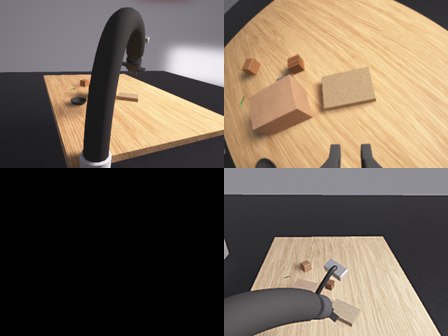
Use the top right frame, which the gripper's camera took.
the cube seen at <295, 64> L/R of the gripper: left
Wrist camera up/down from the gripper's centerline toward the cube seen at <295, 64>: up
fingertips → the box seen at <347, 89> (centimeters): 22
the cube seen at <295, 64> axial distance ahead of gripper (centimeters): 28
